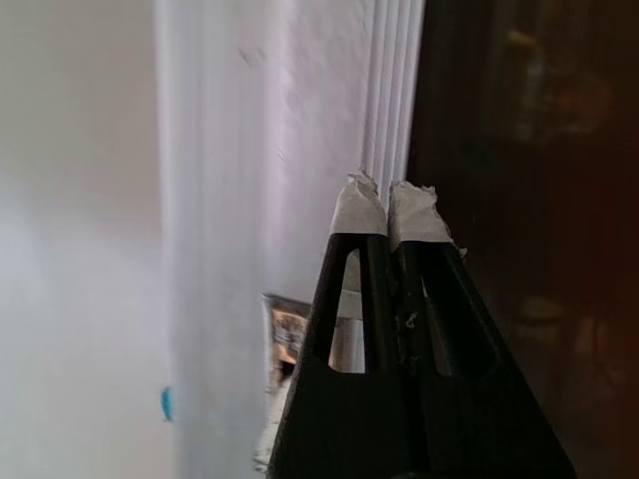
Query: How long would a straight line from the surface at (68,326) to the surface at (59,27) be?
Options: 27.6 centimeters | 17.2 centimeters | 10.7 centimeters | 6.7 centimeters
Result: 27.6 centimeters
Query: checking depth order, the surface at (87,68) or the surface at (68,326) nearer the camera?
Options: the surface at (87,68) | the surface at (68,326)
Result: the surface at (87,68)
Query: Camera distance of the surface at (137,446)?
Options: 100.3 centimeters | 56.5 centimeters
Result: 56.5 centimeters
